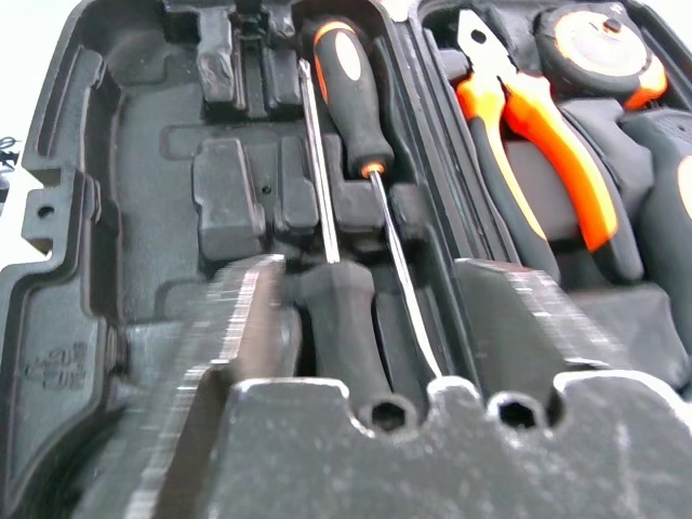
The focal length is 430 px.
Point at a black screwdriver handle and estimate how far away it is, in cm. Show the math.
Location: (337, 291)
Edges: (313, 341), (373, 331)
Span in pixels = √((373 − 313)² + (341 − 331)²) = 61 px
Physical span ≈ 1.9 cm
Depth = focal length × physical span / span in pixels = 430 × 1.9 / 61 = 13.4 cm
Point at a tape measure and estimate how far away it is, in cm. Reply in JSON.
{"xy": [595, 53], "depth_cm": 20.1}
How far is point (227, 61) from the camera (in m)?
0.18
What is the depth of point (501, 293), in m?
0.08
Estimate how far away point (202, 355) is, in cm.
6.9
